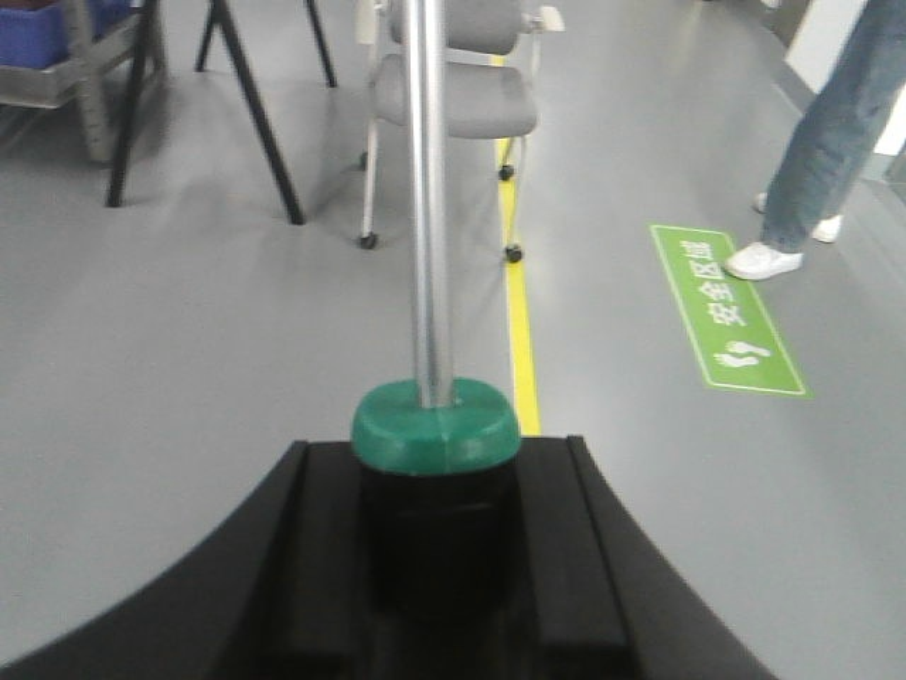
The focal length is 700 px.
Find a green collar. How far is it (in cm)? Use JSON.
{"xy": [435, 425], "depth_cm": 10.3}
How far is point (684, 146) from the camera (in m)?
2.86
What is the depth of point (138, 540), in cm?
130.1
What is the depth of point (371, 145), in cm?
190.3
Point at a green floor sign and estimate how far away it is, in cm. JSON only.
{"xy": [728, 305], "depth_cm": 207.6}
